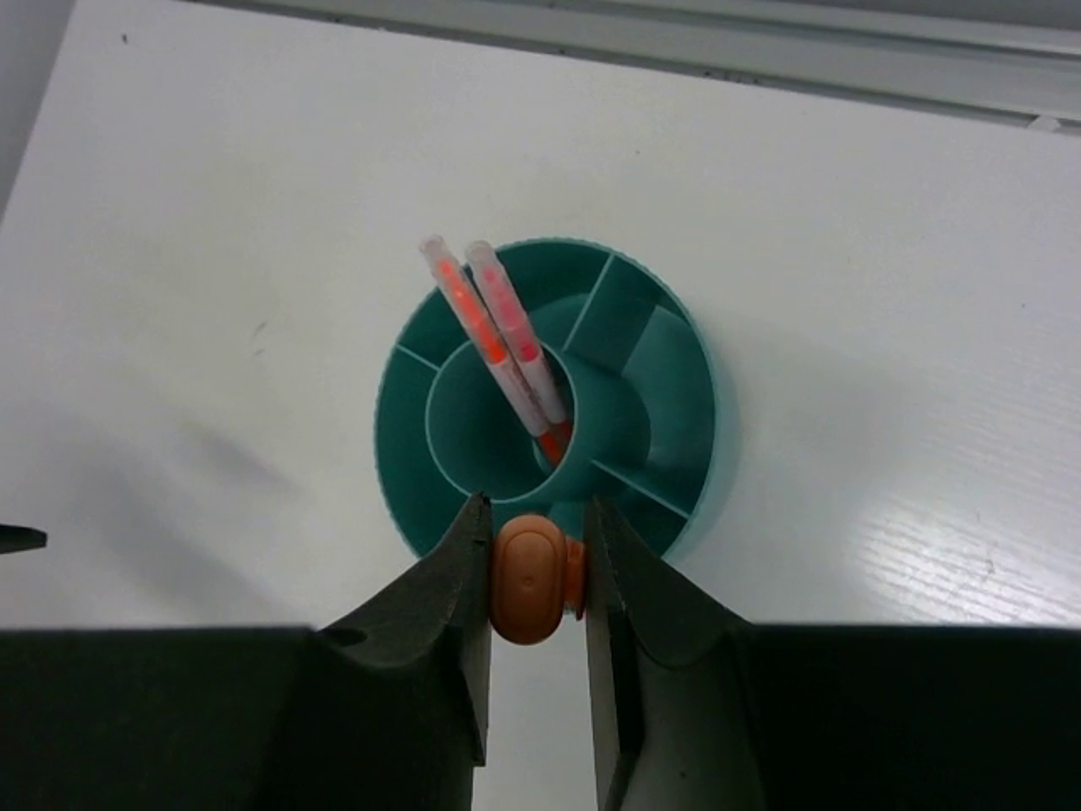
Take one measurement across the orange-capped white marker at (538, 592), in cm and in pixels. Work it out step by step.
Physical span ≈ 2.3 cm
Edge pixels: (538, 516), (538, 641)
Apparent span = 641 - 516 = 125 px
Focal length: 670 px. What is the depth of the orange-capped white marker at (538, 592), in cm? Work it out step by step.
Depth = focal length * physical span / apparent span = 670 * 2.3 / 125 = 12.3 cm
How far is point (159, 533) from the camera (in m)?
0.468
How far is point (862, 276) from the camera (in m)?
0.307
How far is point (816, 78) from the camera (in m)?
0.338
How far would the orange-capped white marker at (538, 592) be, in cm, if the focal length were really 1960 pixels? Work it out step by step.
Depth = focal length * physical span / apparent span = 1960 * 2.3 / 125 = 36.1 cm
